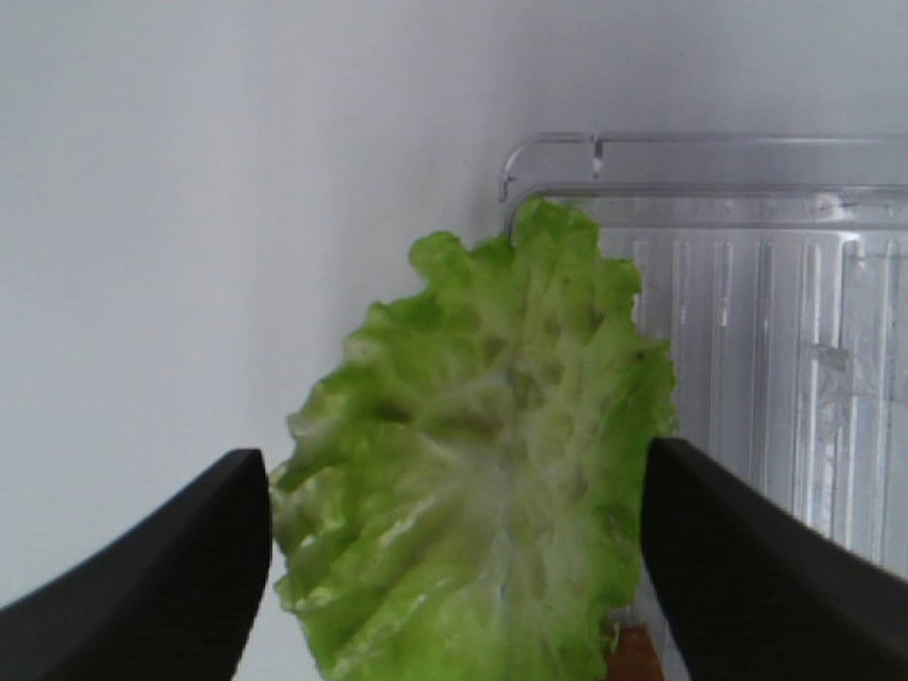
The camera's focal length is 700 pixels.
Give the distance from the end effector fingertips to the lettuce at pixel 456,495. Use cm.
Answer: About 1.6 cm straight-line.
